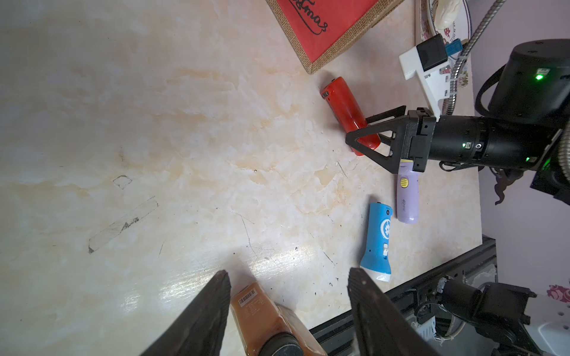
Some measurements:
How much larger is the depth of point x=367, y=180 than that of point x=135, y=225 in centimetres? 15.9 cm
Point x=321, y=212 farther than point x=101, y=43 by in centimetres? 12.0 cm
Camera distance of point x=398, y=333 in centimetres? 6.1 cm
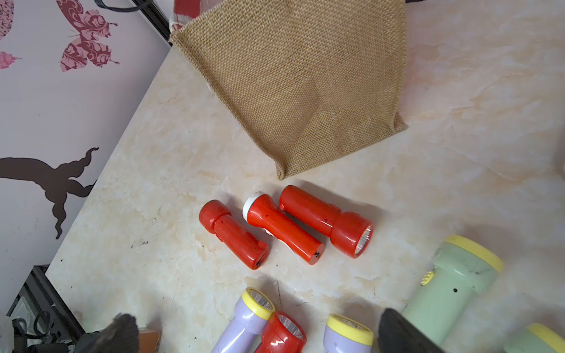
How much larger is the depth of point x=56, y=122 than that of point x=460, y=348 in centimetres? 32.4 cm
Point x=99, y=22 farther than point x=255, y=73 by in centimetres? 37.9 cm
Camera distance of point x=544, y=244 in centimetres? 26.3 cm
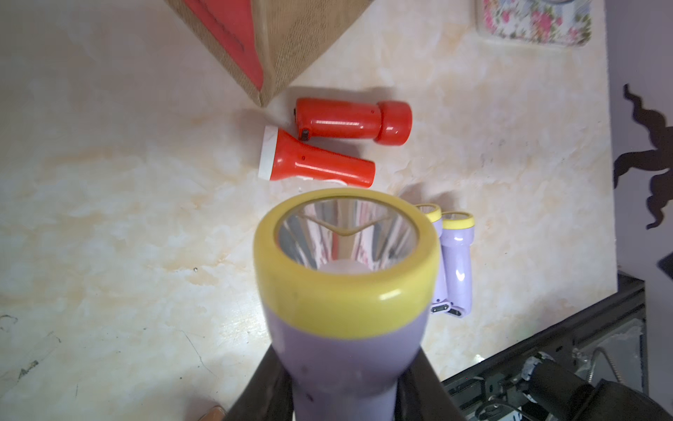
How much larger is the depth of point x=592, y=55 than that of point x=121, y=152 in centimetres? 18.8 cm
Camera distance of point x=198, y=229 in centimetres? 23.3 cm
